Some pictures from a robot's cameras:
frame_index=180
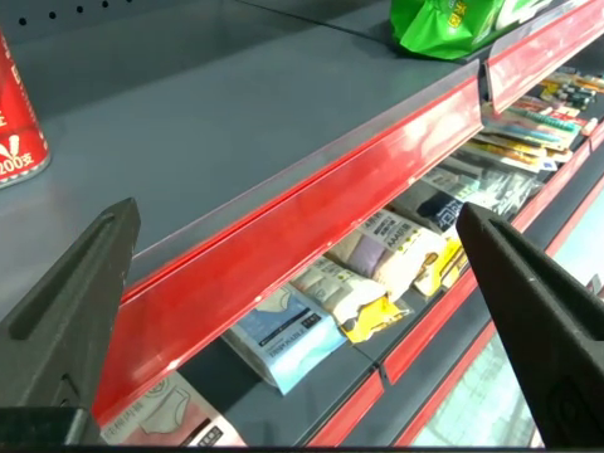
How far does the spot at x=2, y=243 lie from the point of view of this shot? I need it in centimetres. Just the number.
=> 16.7
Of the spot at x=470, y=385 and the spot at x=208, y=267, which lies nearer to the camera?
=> spot at x=208, y=267
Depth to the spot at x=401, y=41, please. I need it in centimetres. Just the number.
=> 31.1
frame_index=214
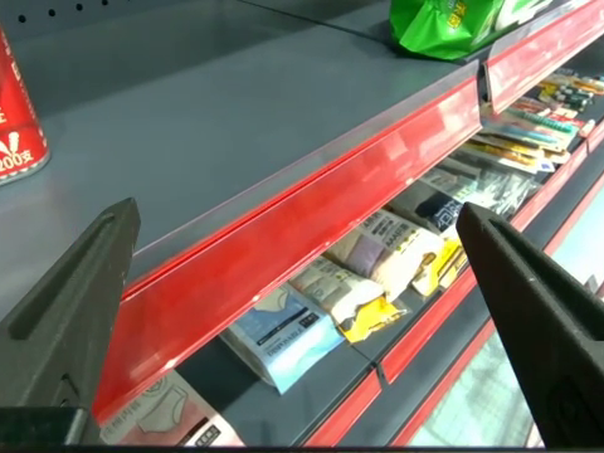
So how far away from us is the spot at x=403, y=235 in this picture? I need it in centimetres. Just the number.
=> 66.3
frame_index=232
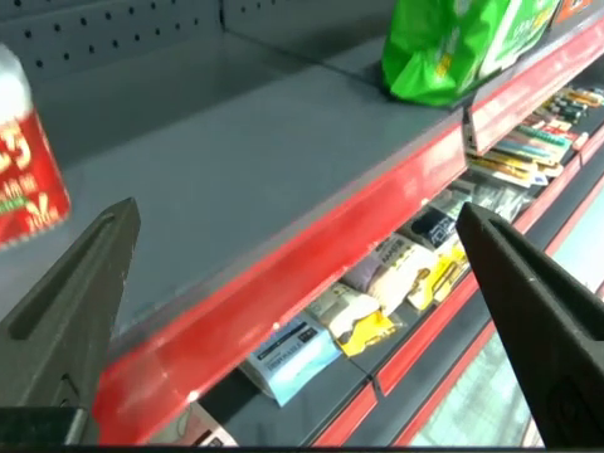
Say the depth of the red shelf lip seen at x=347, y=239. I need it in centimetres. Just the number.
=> 25.7
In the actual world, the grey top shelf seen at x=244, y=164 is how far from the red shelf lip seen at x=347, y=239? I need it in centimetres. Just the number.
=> 8.4
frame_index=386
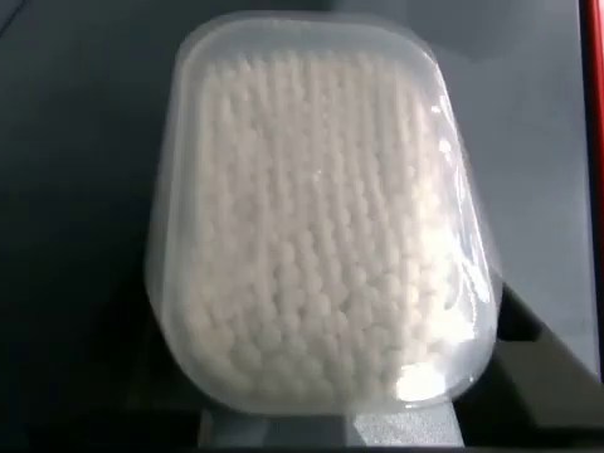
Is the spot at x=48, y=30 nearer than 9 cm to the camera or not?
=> Nope.
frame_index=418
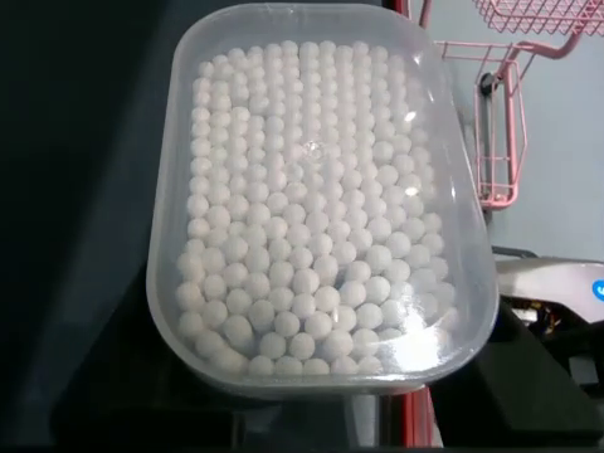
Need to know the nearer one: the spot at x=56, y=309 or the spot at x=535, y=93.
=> spot at x=56, y=309
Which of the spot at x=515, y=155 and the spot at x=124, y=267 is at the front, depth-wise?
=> spot at x=124, y=267
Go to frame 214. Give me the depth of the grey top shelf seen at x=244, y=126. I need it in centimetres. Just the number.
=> 23.8
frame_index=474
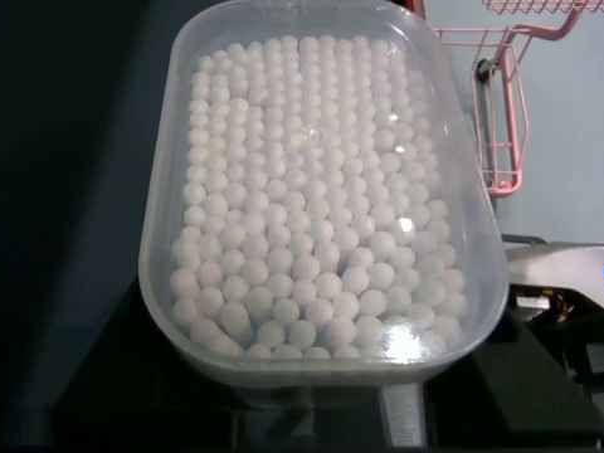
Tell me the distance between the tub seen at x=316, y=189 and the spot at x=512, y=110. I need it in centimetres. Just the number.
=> 139.6
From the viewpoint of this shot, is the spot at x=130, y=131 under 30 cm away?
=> Yep.
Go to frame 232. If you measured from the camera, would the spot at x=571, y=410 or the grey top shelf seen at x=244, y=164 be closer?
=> spot at x=571, y=410
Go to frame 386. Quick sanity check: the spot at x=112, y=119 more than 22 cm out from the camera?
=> Nope.
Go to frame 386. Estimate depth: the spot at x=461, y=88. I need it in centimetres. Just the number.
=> 19.8
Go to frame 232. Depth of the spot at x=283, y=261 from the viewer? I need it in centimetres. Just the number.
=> 22.4
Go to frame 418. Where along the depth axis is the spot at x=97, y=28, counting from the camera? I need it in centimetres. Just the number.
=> 23.5
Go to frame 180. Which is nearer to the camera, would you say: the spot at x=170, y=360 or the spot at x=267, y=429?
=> spot at x=170, y=360
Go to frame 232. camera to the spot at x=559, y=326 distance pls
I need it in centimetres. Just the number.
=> 8.5
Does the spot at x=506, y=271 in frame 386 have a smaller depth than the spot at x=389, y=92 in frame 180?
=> Yep.
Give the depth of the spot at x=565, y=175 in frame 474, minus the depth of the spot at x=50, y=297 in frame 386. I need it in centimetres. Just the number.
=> 113.1
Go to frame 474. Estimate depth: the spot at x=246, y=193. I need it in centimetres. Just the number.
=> 10.7
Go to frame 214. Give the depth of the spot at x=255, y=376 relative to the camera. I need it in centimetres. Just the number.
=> 54.9
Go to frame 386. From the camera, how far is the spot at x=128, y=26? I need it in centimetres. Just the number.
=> 18.9
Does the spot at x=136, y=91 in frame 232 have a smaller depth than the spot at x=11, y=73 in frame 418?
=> Nope.
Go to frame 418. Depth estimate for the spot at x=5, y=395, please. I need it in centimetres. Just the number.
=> 14.5
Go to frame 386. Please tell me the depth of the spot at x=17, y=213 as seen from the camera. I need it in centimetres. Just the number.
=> 14.7
